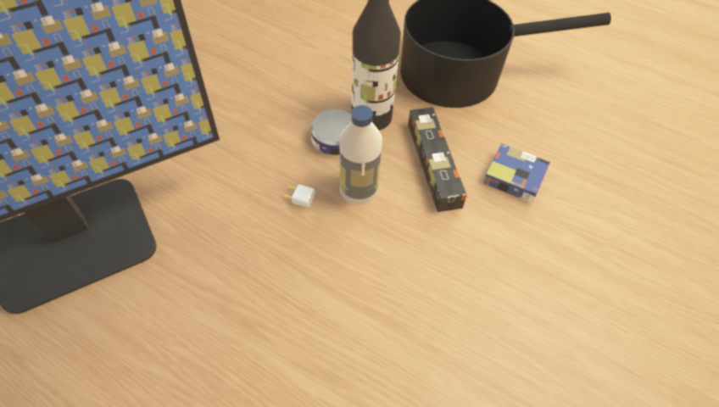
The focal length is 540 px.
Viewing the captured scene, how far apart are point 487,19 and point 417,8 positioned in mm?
140

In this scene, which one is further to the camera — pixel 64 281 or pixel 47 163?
pixel 64 281

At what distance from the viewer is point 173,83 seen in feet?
2.272

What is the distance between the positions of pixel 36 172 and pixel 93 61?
0.180 metres

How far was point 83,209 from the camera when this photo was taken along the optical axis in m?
0.844

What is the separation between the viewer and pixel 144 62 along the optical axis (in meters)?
0.649

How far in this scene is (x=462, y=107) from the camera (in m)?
1.006

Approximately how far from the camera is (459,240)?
83.8 centimetres

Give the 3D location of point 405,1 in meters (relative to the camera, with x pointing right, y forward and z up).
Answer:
(0.103, 1.198, 0.453)

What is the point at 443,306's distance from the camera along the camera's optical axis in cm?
77.3

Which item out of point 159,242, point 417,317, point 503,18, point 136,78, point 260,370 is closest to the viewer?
point 136,78

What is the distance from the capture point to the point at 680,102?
1.030 m

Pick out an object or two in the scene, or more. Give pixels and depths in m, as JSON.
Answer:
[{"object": "can", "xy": [329, 130], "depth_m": 0.919}, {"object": "plug", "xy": [302, 195], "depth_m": 0.858}, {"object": "bottle", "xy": [359, 158], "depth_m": 0.777}, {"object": "box", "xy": [437, 160], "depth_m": 0.881}]

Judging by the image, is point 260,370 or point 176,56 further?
point 260,370

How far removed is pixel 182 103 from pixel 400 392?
1.582 feet

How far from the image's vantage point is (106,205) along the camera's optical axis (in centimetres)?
84.9

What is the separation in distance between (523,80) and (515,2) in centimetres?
26.2

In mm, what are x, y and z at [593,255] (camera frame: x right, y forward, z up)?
(361, 828, -81)
